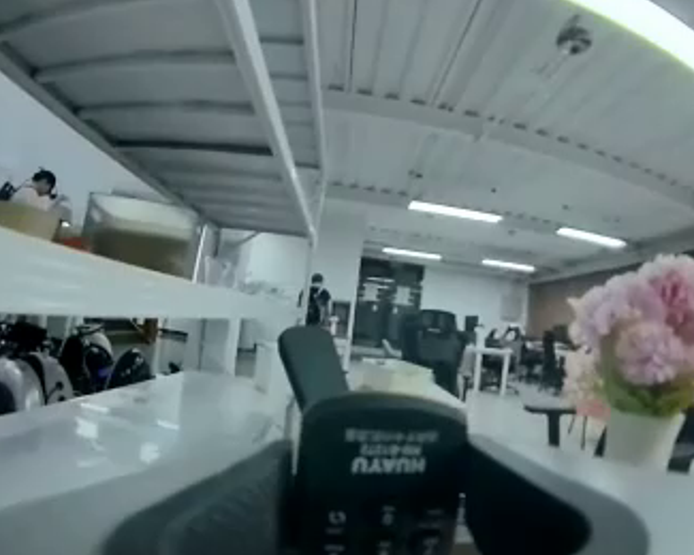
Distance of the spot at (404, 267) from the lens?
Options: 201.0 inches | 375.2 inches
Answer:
201.0 inches
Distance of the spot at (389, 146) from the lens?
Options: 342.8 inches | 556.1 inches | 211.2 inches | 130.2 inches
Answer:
130.2 inches
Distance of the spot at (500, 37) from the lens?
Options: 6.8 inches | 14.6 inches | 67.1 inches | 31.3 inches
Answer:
67.1 inches
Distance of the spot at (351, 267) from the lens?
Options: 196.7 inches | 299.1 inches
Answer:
196.7 inches
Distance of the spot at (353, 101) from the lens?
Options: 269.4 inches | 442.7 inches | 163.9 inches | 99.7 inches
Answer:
99.7 inches
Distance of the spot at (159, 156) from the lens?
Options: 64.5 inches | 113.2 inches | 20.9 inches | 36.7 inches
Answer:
36.7 inches
